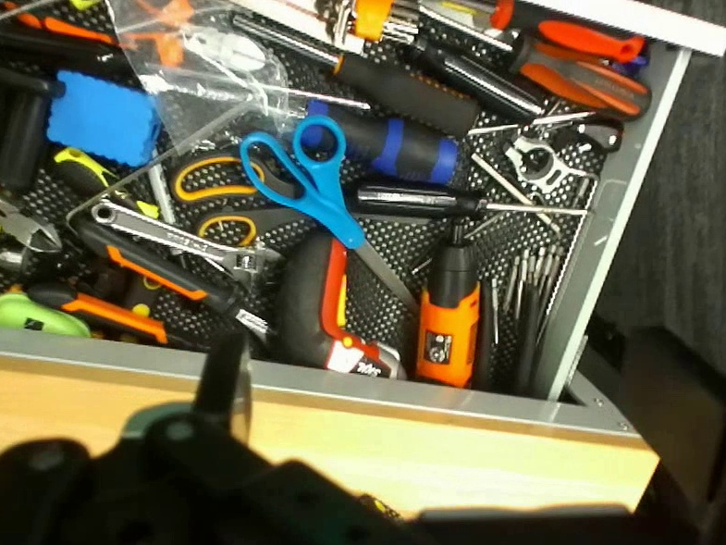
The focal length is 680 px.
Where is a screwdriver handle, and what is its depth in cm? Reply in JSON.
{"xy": [405, 91], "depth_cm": 51.1}
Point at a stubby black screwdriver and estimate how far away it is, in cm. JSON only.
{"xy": [413, 200], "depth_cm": 54.6}
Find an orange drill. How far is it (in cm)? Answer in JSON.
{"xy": [450, 299], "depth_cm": 56.6}
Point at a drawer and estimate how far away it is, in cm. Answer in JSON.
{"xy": [363, 396], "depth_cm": 53.2}
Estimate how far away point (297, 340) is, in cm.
56.9
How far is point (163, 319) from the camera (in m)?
0.59
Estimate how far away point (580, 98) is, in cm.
52.8
